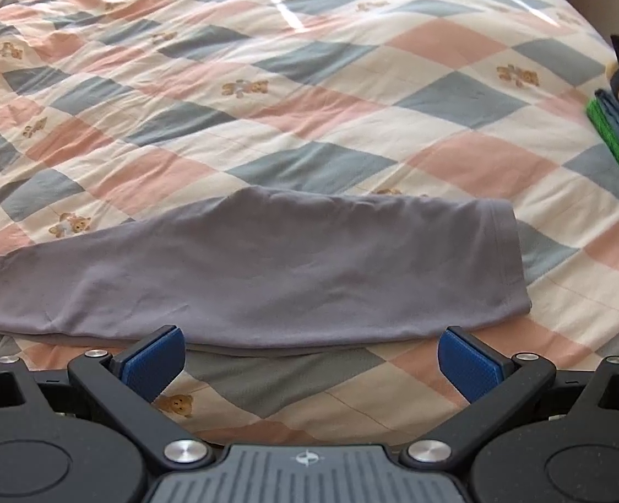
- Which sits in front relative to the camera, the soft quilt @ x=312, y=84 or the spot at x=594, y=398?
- the spot at x=594, y=398
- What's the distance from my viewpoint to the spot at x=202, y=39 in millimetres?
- 793 mm
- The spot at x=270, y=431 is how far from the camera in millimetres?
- 415 mm
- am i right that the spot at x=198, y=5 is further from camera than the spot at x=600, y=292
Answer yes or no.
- yes
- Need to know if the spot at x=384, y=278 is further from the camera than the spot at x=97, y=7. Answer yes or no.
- no
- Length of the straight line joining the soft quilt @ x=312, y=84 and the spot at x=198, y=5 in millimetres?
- 501 mm
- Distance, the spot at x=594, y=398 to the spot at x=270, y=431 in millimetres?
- 397 mm
